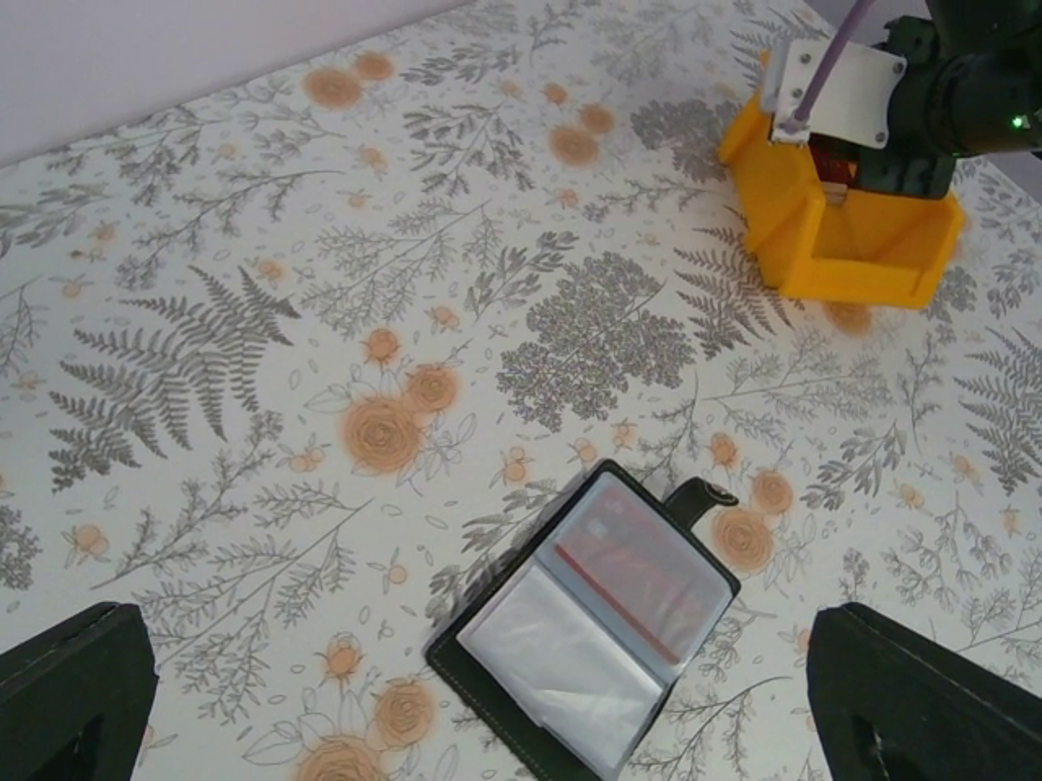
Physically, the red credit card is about 0.088 m in length.
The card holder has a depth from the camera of 0.326 m.
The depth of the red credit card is 0.376 m.
